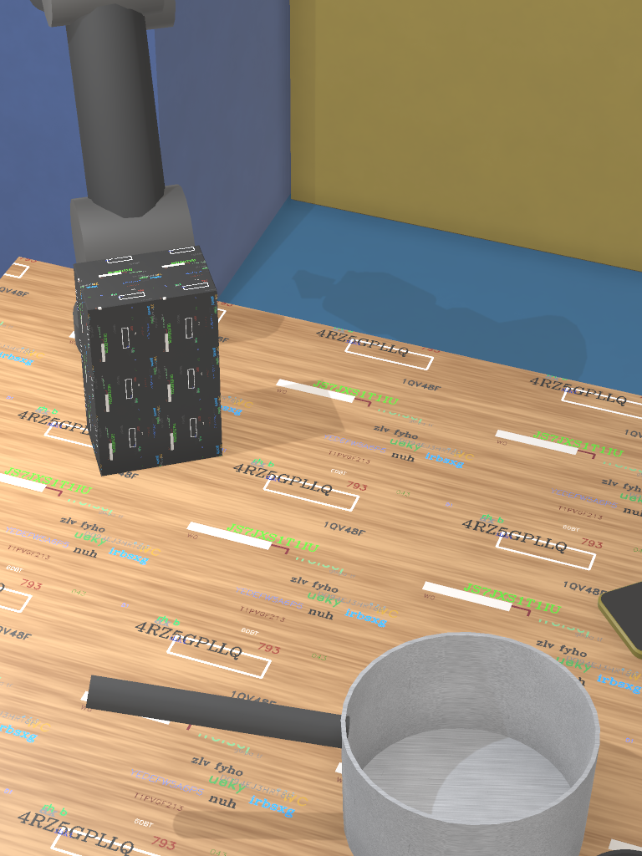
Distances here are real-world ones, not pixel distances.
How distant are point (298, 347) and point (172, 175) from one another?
34.92 inches

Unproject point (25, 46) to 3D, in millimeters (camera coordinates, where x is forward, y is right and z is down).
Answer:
(2600, -365, -472)

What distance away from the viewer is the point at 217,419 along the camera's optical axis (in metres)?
1.708

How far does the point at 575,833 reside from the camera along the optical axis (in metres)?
1.378

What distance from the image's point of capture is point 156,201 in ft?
5.786

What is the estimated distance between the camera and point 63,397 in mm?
1794

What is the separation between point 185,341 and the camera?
165.0cm

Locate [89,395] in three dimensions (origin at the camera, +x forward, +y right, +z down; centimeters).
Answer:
(170.2, -18.8, -2.6)

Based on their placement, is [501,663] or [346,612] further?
[346,612]

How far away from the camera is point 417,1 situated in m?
2.875

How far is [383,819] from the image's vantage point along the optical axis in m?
1.347

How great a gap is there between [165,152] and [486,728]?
4.314 ft

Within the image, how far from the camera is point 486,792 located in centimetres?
145.2

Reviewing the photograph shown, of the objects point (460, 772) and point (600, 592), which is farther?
point (600, 592)

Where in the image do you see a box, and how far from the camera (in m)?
(150, 359), 1.652 m

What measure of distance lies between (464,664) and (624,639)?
0.166m

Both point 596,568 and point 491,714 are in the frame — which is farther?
point 596,568

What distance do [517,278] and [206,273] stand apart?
1415 mm
